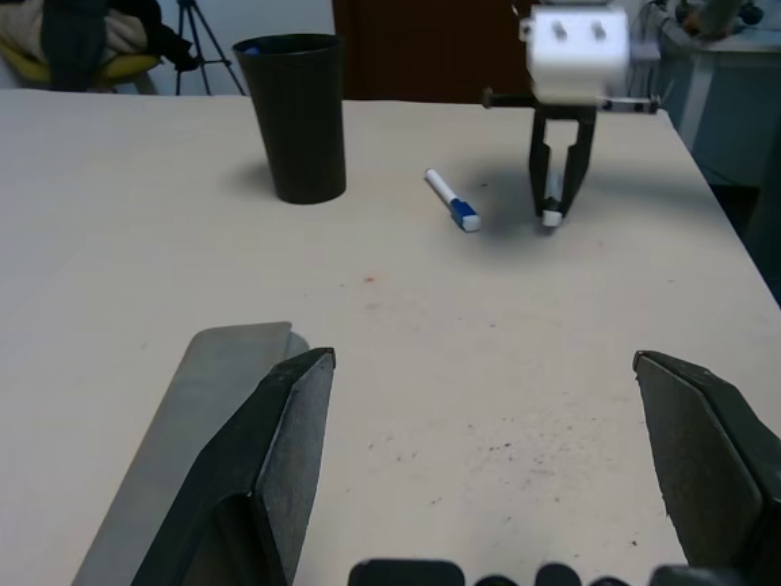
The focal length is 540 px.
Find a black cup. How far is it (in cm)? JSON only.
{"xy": [293, 72], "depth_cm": 36.6}
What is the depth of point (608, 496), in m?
0.208
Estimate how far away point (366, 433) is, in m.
0.237
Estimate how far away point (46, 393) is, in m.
0.262
